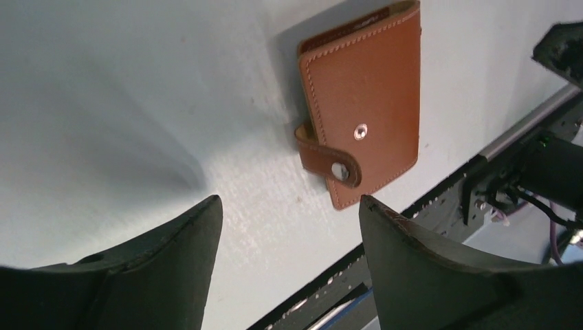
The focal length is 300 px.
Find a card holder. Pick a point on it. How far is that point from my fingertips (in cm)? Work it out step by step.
Where the fingertips would meet: at (289, 201), depth ≈ 14.9 cm
Card holder: at (357, 139), depth ≈ 16.7 cm
Forward = object depth - fingertip depth = 16.7 - 14.9 = 1.8 cm
Right of the fingertips ≈ 3.8 cm
Down from the fingertips ≈ -3.3 cm
Distance = √(forward² + right² + down²) = √(1.8² + 3.8² + (-3.3)²) = 5.3 cm
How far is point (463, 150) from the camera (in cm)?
26.9
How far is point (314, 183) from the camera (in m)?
0.193
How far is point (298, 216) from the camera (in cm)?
20.0
